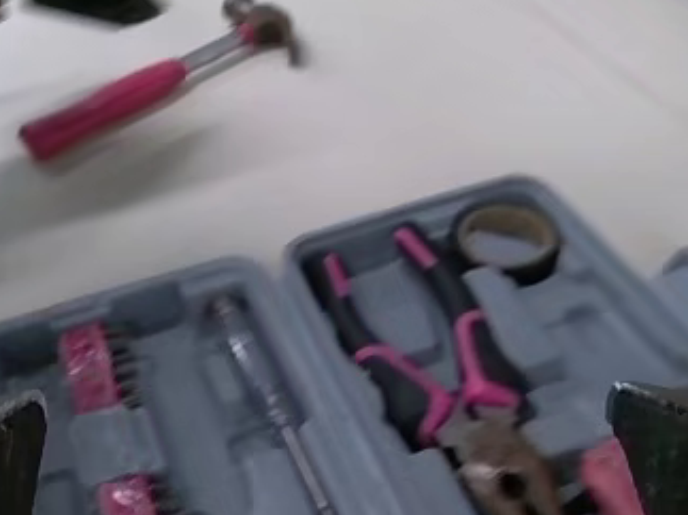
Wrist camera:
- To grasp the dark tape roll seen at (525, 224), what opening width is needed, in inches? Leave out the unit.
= 1.7
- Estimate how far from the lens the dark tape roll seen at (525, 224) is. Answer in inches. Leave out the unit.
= 13.6
